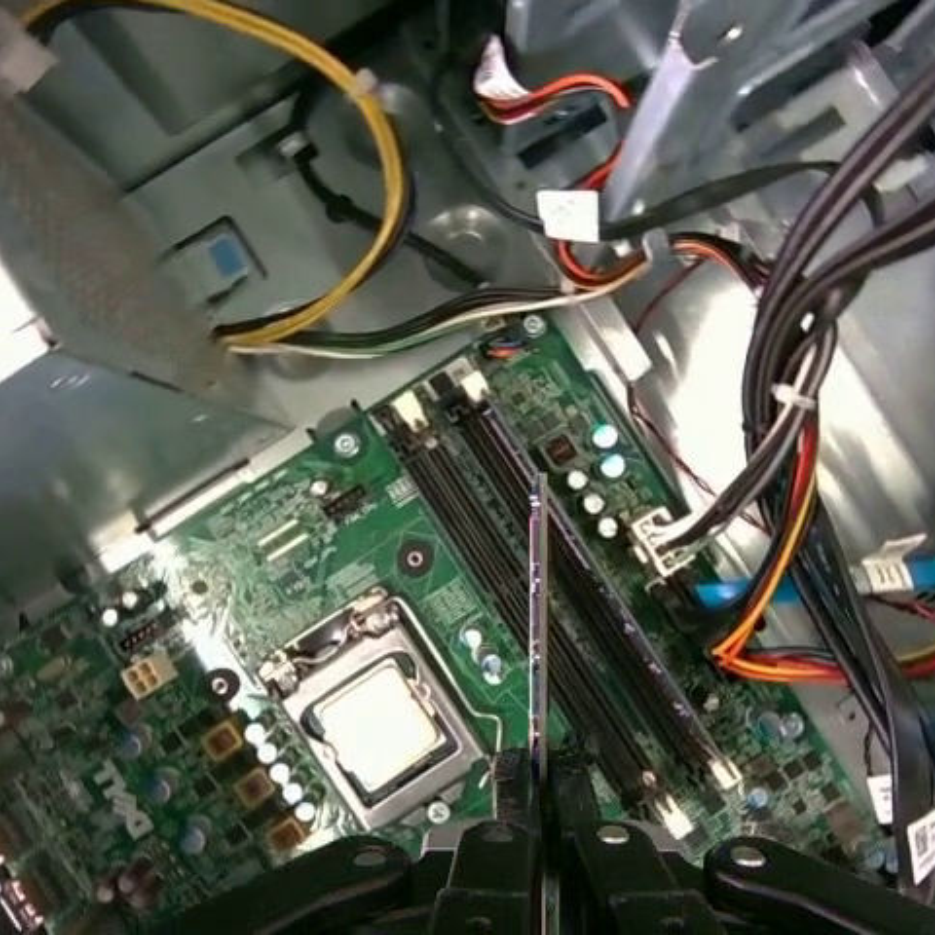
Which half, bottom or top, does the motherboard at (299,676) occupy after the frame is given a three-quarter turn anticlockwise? Top
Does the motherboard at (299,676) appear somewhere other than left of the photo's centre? No
